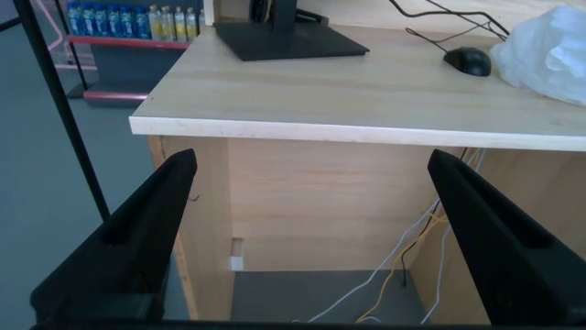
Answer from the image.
Tell me the distance from the camera to the surface at (289, 253).
Options: 112.8 centimeters | 213.7 centimeters
Answer: 112.8 centimeters
the depth at the surface at (337, 156)?
Options: 48.1 centimeters | 85.7 centimeters
Answer: 85.7 centimeters
How far does the surface at (399, 283) lie from the point of view of this shot?
Options: 116.6 centimeters | 191.3 centimeters
Answer: 116.6 centimeters
How much distance lies between the surface at (559, 231) and the surface at (399, 283), point to point?
Options: 141.3 centimeters | 42.9 centimeters | 63.9 centimeters | 95.0 centimeters
Answer: 63.9 centimeters
Need the camera-distance difference: the surface at (559, 231) minus the surface at (141, 244).
Options: 116.4 centimeters | 26.8 centimeters | 12.9 centimeters | 55.9 centimeters
Answer: 55.9 centimeters
Tell me which of the surface at (45, 146) and the surface at (9, 224) is more distant from the lens.
Options: the surface at (45, 146) | the surface at (9, 224)
Answer: the surface at (45, 146)
